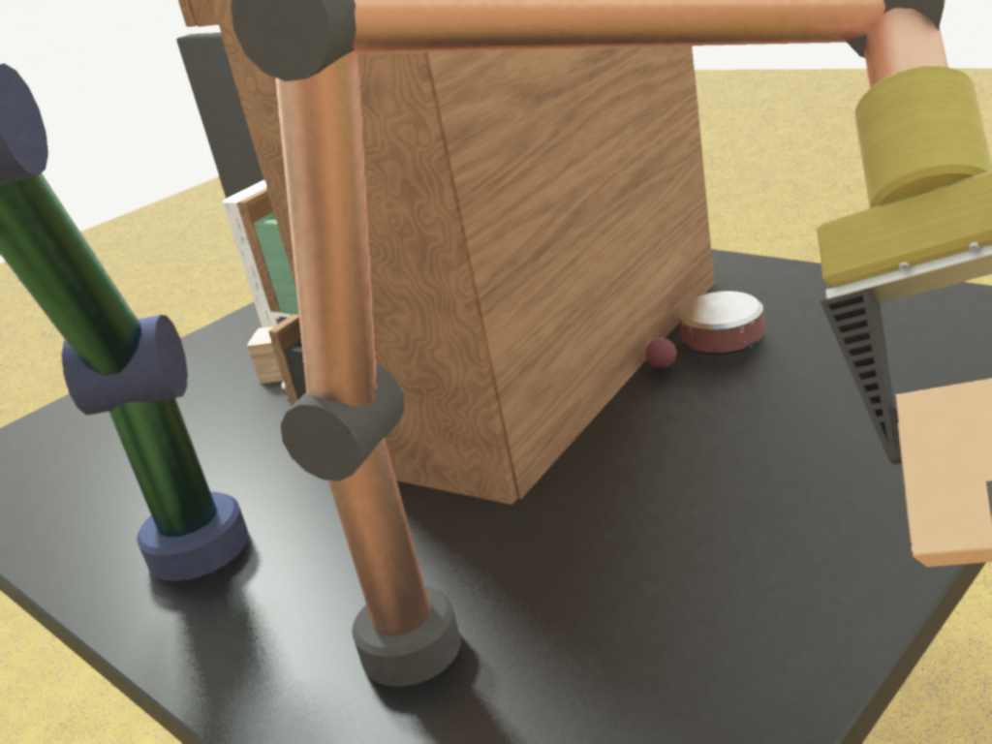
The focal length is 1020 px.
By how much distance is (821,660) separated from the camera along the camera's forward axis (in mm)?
652

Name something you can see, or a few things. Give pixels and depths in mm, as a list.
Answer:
- ball (661, 353): 1016 mm

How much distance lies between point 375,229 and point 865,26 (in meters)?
0.385

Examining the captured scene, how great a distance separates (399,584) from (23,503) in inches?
21.31

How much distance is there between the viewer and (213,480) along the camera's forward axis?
100.0 cm

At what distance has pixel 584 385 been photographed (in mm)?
950

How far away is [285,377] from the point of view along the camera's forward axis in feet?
3.264

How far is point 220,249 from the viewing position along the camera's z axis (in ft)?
15.175

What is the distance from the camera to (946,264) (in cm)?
51.5

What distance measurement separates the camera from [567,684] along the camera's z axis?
0.674m

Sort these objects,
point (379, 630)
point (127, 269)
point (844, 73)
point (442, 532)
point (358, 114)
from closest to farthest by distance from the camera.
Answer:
point (358, 114)
point (379, 630)
point (442, 532)
point (127, 269)
point (844, 73)

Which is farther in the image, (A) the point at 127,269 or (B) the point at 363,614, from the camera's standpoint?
(A) the point at 127,269

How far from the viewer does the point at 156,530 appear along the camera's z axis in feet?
2.855

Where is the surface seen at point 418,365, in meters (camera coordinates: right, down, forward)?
(-0.064, -0.005, 0.848)

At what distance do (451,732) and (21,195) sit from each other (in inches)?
17.18

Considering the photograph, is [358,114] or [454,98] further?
[454,98]

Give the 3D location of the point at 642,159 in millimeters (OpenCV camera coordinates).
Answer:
(144, -209, 1002)

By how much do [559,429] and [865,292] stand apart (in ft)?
1.366
